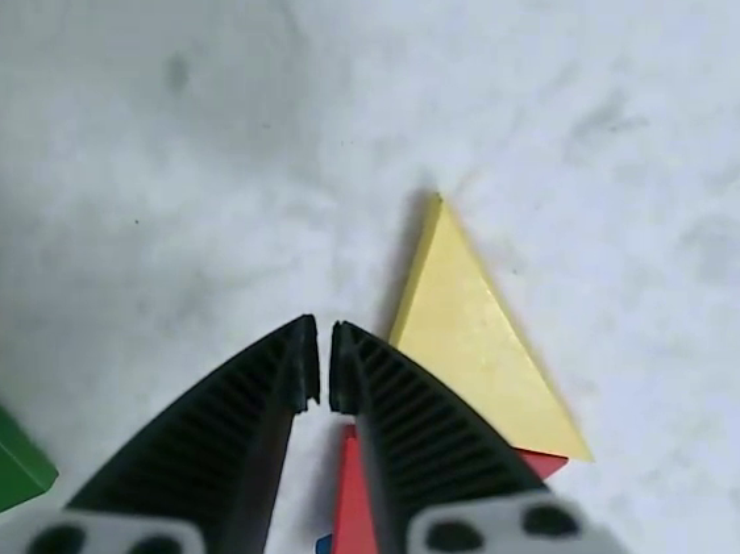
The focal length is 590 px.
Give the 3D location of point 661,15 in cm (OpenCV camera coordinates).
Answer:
(6.4, -5.8, 13.0)

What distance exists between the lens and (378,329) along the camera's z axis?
0.16m

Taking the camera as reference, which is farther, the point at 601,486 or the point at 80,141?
the point at 601,486

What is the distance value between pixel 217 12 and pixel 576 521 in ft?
0.39

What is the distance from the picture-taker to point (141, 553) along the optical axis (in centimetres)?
7.2

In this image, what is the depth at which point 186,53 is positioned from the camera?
0.13 meters

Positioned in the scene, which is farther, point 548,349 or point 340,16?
point 548,349

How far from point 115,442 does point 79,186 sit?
0.265 ft

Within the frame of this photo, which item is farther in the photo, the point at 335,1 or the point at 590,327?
the point at 590,327

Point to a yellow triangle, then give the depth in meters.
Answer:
(477, 338), 0.156 meters

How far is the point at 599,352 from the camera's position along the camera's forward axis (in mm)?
167

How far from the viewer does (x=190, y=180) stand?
0.15 metres

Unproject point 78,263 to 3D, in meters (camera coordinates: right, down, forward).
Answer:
(-0.076, -0.003, 0.154)

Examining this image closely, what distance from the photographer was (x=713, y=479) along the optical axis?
0.19 m

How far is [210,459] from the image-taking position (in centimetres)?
9.1

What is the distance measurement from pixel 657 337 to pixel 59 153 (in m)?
0.16

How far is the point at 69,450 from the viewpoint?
18.2cm

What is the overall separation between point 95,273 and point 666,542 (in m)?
0.20
